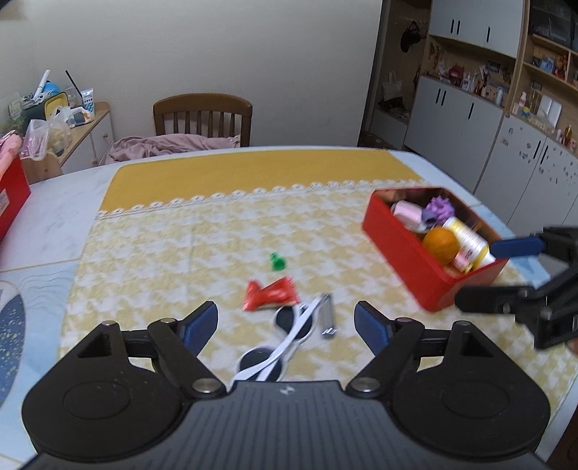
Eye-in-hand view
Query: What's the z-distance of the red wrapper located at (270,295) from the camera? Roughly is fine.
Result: 28 centimeters.
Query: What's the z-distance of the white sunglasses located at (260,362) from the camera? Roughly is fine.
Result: 24 centimeters.
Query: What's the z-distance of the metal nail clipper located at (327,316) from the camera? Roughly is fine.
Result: 28 centimeters.
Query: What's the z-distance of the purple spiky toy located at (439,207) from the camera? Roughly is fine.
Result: 39 centimeters.
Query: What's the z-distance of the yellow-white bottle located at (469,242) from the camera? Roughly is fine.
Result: 34 centimeters.
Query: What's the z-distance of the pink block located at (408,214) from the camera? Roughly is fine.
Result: 38 centimeters.
